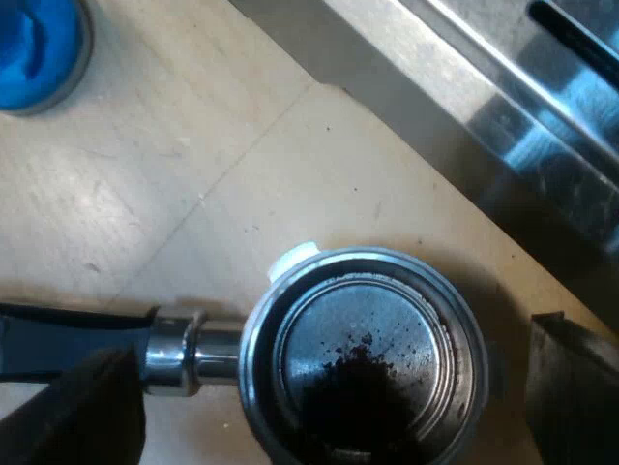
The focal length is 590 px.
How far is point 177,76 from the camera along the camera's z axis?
0.651 feet

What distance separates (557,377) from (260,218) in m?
0.12

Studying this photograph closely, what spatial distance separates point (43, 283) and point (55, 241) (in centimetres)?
1.4

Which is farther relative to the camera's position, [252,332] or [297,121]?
[297,121]

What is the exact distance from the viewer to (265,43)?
19.5 cm

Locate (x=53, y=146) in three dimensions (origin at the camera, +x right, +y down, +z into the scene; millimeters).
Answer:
(-90, -33, 203)

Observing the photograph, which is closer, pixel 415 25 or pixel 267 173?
pixel 415 25

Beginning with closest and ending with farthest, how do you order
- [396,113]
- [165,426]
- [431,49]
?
1. [431,49]
2. [396,113]
3. [165,426]

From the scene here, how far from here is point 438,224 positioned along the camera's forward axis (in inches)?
7.12

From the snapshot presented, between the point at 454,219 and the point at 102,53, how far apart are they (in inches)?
5.15

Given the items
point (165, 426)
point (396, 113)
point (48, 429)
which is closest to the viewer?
point (48, 429)

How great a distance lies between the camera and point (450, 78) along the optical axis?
0.13 metres

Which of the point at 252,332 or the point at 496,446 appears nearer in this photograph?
the point at 252,332

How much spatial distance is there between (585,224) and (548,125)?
22mm

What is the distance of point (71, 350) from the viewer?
17.2 cm

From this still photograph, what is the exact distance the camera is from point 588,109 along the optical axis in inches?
4.86

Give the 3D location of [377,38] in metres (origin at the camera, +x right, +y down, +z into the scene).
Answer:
(0.014, -0.047, 0.136)

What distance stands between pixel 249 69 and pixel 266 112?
0.053 feet

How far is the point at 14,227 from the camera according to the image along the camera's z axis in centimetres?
20.2

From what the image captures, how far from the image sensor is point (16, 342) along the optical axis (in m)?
0.17

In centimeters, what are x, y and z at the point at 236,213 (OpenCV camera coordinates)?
(-2.6, -1.0, 19.1)

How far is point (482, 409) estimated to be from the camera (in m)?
0.14
